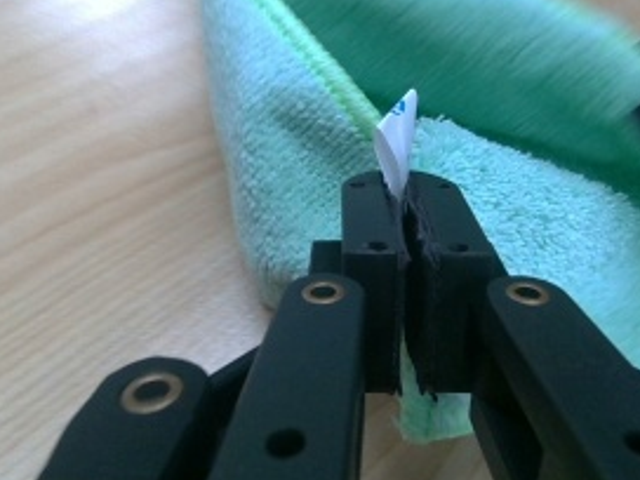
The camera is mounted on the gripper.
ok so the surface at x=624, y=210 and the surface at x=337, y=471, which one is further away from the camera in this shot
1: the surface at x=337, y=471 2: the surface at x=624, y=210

2

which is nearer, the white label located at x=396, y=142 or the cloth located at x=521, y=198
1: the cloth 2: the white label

2

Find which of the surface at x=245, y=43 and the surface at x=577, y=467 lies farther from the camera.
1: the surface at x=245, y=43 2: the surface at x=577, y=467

1

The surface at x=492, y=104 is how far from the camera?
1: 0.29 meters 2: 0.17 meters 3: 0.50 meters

2

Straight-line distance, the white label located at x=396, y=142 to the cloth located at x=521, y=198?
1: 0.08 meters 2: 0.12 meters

1

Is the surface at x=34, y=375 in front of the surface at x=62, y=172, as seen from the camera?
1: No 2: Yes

2

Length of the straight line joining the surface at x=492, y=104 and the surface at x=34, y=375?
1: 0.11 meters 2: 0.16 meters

2

